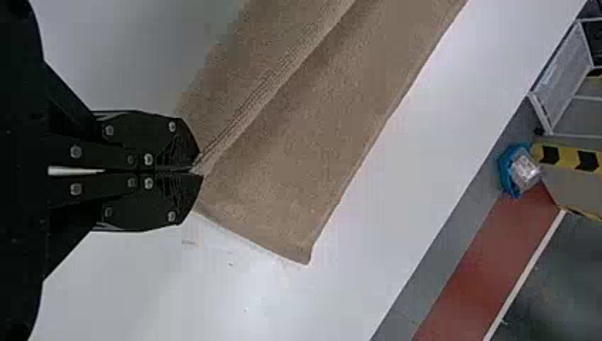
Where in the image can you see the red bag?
The camera can't see the red bag from here.

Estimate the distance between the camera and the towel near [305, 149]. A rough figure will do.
~0.33 m

